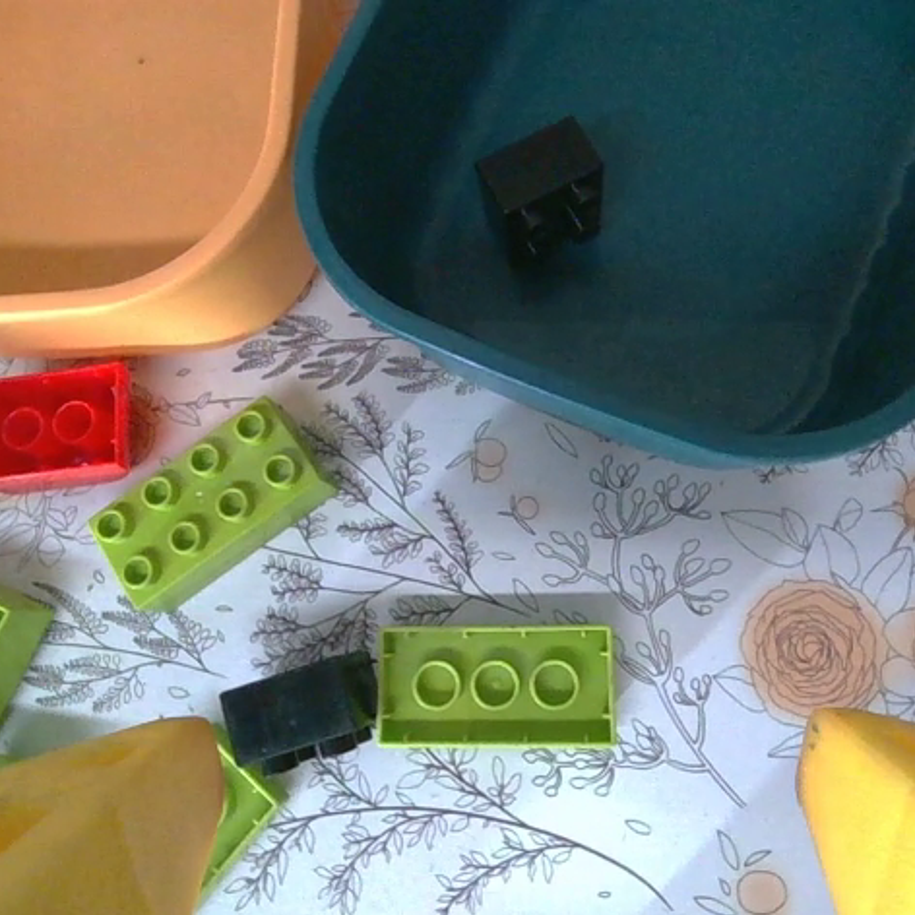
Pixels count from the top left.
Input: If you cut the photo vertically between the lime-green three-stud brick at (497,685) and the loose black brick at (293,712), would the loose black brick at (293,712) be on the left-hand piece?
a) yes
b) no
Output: a
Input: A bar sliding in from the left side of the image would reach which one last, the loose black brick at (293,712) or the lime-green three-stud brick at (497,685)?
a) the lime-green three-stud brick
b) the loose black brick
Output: a
